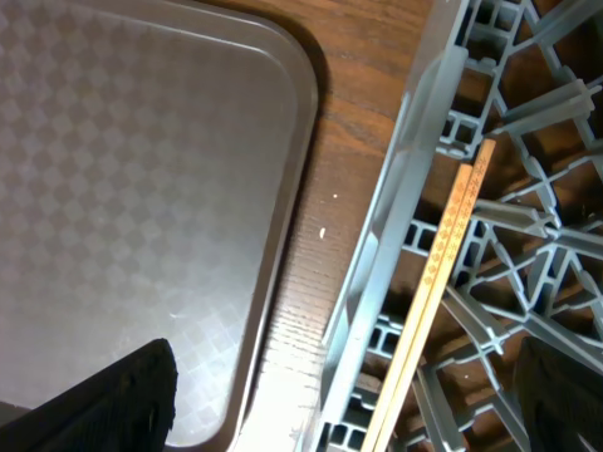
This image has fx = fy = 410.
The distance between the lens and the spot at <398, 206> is 15.6 cm.
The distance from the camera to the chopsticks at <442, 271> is 23.0 cm.
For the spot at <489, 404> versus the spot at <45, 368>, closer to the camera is the spot at <489, 404>.
